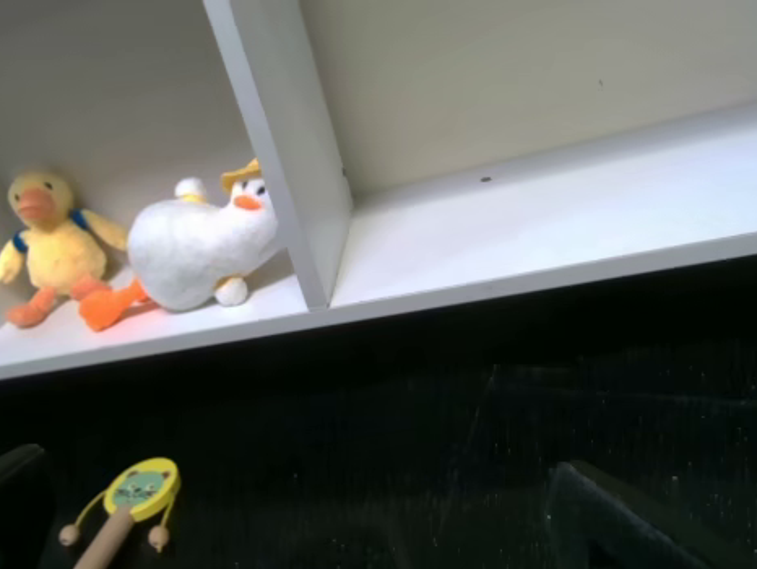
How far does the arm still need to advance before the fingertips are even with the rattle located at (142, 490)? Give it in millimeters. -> 168 millimeters.
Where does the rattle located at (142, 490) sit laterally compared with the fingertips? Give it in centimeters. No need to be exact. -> 11 centimeters left.
